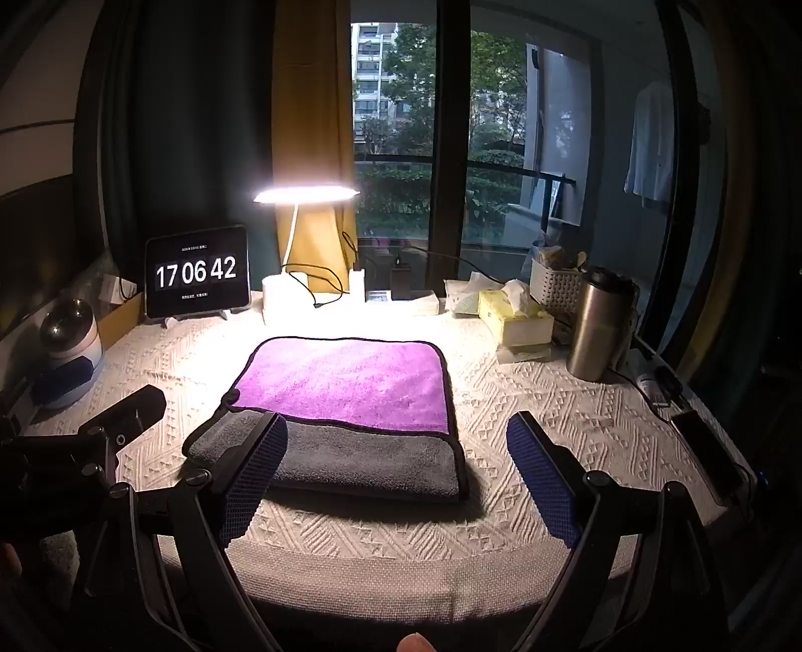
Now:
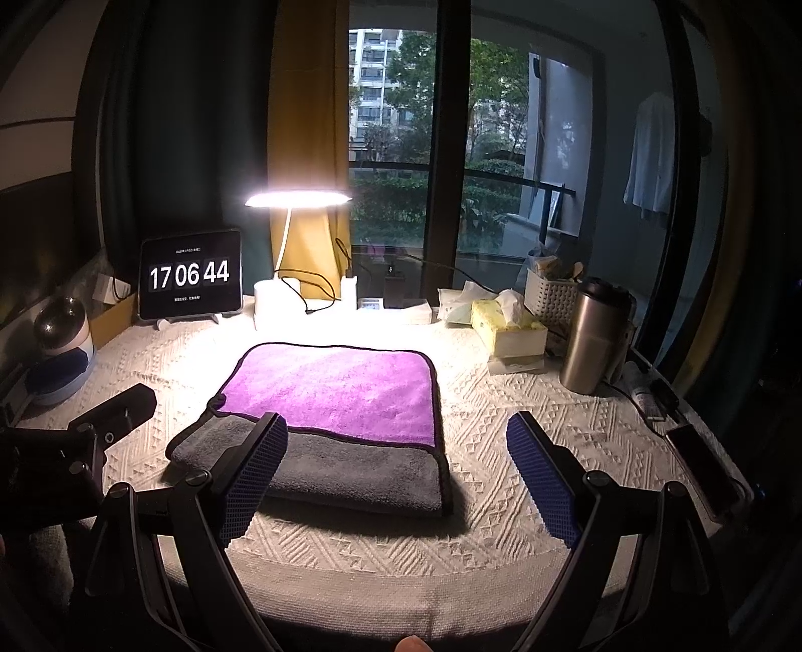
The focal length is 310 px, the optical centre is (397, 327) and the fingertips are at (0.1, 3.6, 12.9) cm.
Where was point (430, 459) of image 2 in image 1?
[445, 446]
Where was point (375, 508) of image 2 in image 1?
[394, 495]
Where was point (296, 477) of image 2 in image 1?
[315, 468]
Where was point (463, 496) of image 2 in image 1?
[478, 481]
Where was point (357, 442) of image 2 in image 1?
[373, 432]
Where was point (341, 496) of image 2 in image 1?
[360, 485]
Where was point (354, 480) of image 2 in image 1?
[372, 469]
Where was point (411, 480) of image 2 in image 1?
[428, 467]
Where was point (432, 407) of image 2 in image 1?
[444, 396]
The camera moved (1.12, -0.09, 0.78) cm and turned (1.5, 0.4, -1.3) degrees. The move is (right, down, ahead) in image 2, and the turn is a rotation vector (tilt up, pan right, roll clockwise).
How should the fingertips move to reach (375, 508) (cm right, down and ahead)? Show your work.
Match in image 1: (394, 495)
Lens distortion: too large to triangulate
Depth by eye ≈ 23.9 cm
Right of the camera ≈ -1.9 cm
Down from the camera ≈ 15.9 cm
From the fingertips = (right, down, depth) − fingertips = (-1.9, 15.9, 23.9) − (0.1, 3.6, 12.9) = (-2.0, 12.3, 11.0) cm
Between the fingers? no
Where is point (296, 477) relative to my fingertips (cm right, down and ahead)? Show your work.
Match in image 1: (315, 468)
Lens distortion: too large to triangulate
Depth by eye ≈ 25.5 cm
Right of the camera ≈ -9.4 cm
Down from the camera ≈ 14.1 cm
From the fingertips = (right, down, depth) − fingertips = (-9.4, 14.1, 25.5) − (0.1, 3.6, 12.9) = (-9.5, 10.5, 12.6) cm
Between the fingers? no
